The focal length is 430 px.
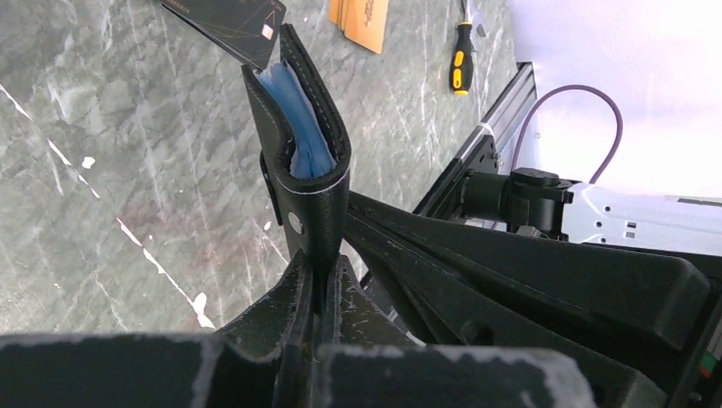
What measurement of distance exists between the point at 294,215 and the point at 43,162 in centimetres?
19.7

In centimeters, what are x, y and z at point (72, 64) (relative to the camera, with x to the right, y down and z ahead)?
(-15.9, -7.7, 23.2)

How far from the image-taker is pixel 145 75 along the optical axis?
263 mm

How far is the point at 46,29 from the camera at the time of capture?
0.726 ft

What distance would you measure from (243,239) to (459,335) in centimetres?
24.1

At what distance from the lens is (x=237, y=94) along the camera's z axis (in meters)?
0.32

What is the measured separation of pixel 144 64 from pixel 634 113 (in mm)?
713

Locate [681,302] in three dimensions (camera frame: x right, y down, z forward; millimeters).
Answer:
(77, 24, 105)

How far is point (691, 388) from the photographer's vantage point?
100 mm

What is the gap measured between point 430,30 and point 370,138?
0.517 feet

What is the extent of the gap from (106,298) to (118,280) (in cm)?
1.3

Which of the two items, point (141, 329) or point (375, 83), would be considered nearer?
point (141, 329)

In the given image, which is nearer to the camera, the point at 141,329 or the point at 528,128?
the point at 141,329

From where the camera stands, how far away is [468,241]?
0.14 meters

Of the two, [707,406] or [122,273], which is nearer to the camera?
[707,406]

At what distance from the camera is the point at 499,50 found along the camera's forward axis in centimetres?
63.9

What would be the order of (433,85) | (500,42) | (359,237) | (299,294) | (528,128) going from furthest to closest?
1. (528,128)
2. (500,42)
3. (433,85)
4. (359,237)
5. (299,294)

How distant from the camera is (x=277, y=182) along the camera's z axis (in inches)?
4.18

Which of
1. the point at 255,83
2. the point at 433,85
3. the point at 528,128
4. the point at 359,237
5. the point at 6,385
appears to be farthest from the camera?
the point at 528,128

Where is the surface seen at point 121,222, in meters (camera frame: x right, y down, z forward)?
(-0.150, 0.012, 0.264)

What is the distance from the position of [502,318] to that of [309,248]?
0.192 feet

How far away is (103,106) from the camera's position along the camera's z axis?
0.25m

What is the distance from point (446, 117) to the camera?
0.55m
